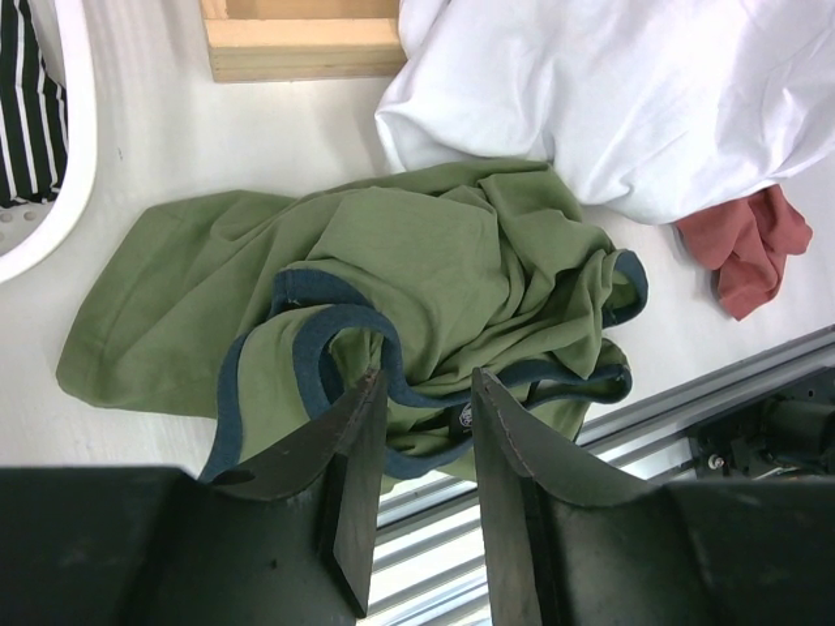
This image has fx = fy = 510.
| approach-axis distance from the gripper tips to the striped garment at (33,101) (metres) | 0.186 |
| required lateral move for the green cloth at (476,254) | right |
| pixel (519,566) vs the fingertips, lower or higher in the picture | lower |
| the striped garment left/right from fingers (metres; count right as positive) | -0.219 |
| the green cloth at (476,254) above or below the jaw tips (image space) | above |
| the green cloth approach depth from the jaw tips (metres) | 0.148 |
